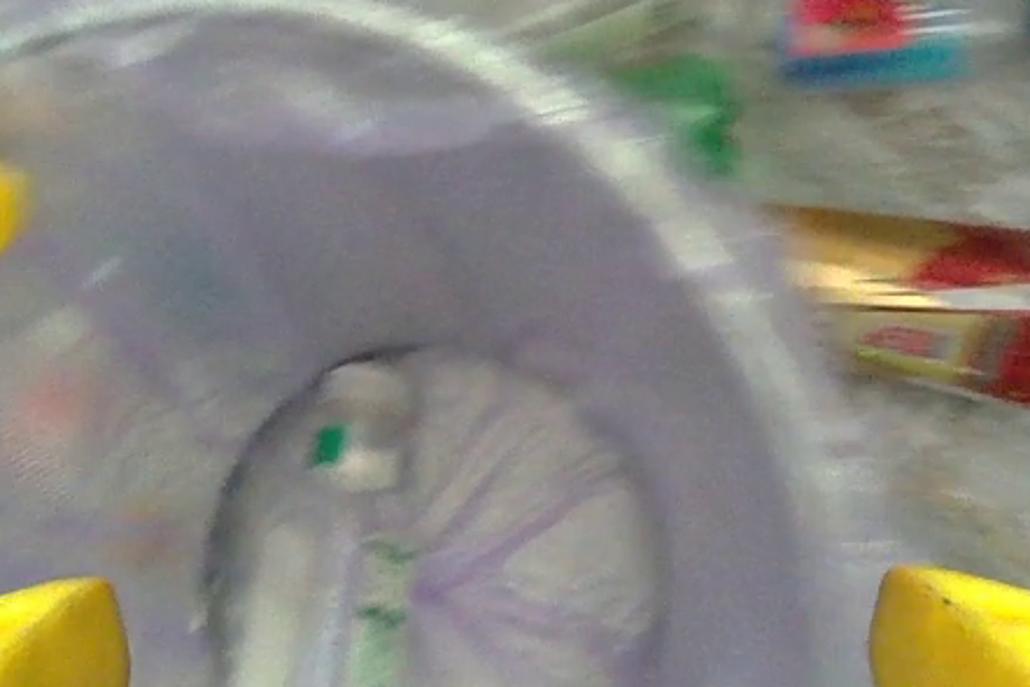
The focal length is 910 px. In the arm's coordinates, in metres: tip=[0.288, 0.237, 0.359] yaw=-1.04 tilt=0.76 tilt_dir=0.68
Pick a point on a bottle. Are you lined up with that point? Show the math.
Bottle: at (940, 17)
Where the gripper would land if lowered vertically: (603, 571)
Gap right in the image ≈ 0.166 m
Gap up in the image ≈ 0.236 m
Image right, in the arm's axes = (cos(yaw), sin(yaw)) = (cos(-1.04), sin(-1.04)) = (0.506, -0.862)
Image up, in the arm's axes = (-sin(yaw), cos(yaw)) = (0.862, 0.506)
Move = gap right * image right + gap up * image up = 0.166 * (0.506, -0.862) + 0.236 * (0.862, 0.506) = (0.287, -0.024) m
Target = tip + move = (0.288, 0.237) + (0.287, -0.024) = (0.575, 0.213) m
Distance to move = sqrt(0.287^2 + (-0.024)^2) = 0.288 m
Lined up (within 0.02 m)? 0.288 >= 0.02, so no
